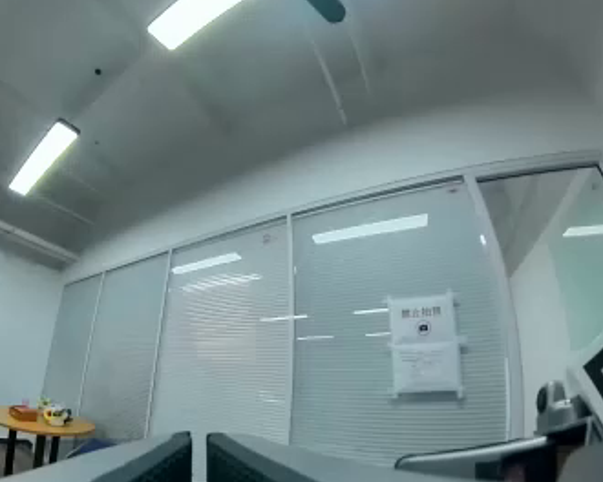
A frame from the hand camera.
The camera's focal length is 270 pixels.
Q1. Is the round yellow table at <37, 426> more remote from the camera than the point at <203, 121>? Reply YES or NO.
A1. NO.

